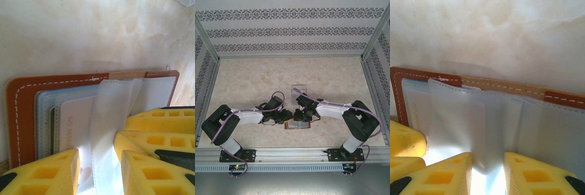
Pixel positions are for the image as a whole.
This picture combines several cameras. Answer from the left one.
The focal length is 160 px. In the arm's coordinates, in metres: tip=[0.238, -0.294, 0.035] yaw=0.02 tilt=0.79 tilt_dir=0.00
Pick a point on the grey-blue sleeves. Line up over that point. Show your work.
Grey-blue sleeves: at (45, 122)
Where the gripper would land: (85, 145)
Gap right in the picture ≈ -0.022 m
Gap up in the picture ≈ 0.028 m
Picture right, in the arm's axes = (cos(yaw), sin(yaw)) = (cos(0.02), sin(0.02)) = (1.000, 0.020)
Picture up, in the arm's axes = (-sin(yaw), cos(yaw)) = (-0.020, 1.000)
Move = gap right × picture right + gap up × picture up = -0.022 × (1.000, 0.020) + 0.028 × (-0.020, 1.000) = (-0.023, 0.028) m
New position = tip + move = (0.238, -0.294) + (-0.023, 0.028) = (0.215, -0.266) m
Distance to move = √((-0.023)² + 0.028²) = 0.036 m
Lined up to begin with (within 0.02 m)? 0.036 ≥ 0.02, so no
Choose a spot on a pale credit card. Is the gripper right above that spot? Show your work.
Pale credit card: at (71, 130)
Where the gripper would land: (85, 145)
Gap right in the picture ≈ -0.010 m
Gap up in the picture ≈ 0.017 m
Picture right, in the arm's axes = (cos(yaw), sin(yaw)) = (cos(0.02), sin(0.02)) = (1.000, 0.020)
Picture up, in the arm's axes = (-sin(yaw), cos(yaw)) = (-0.020, 1.000)
Move = gap right × picture right + gap up × picture up = -0.010 × (1.000, 0.020) + 0.017 × (-0.020, 1.000) = (-0.010, 0.017) m
New position = tip + move = (0.238, -0.294) + (-0.010, 0.017) = (0.228, -0.277) m
Distance to move = √((-0.010)² + 0.017²) = 0.01972 m
Lined up (within 0.02 m)? 0.01972 < 0.02, so yes
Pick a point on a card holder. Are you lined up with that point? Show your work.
Card holder: at (22, 114)
Where the gripper would land: (85, 145)
Gap right in the picture ≈ -0.031 m
Gap up in the picture ≈ 0.035 m
Picture right, in the arm's axes = (cos(yaw), sin(yaw)) = (cos(0.02), sin(0.02)) = (1.000, 0.020)
Picture up, in the arm's axes = (-sin(yaw), cos(yaw)) = (-0.020, 1.000)
Move = gap right × picture right + gap up × picture up = -0.031 × (1.000, 0.020) + 0.035 × (-0.020, 1.000) = (-0.032, 0.034) m
New position = tip + move = (0.238, -0.294) + (-0.032, 0.034) = (0.206, -0.260) m
Distance to move = √((-0.032)² + 0.034²) = 0.047 m
Lined up (within 0.02 m)? 0.047 ≥ 0.02, so no
